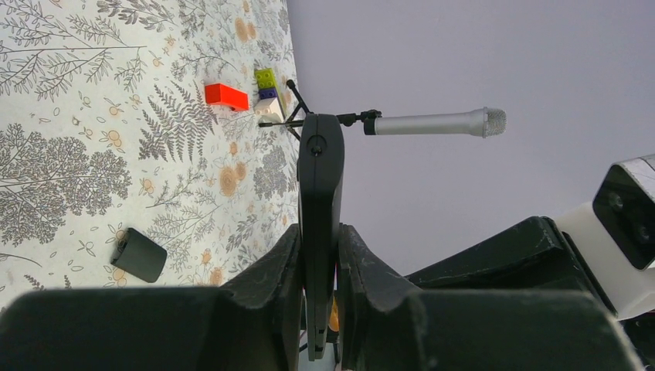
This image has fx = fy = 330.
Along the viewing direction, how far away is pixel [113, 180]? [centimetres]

Approx. 31.4 cm

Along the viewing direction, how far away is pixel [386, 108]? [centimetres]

Approx. 80.0 cm

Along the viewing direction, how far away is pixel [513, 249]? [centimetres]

Approx. 18.2 cm

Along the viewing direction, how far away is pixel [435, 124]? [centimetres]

Approx. 56.0 cm

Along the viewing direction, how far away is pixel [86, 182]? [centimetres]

Approx. 28.9 cm

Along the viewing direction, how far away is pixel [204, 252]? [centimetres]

Approx. 43.8 cm

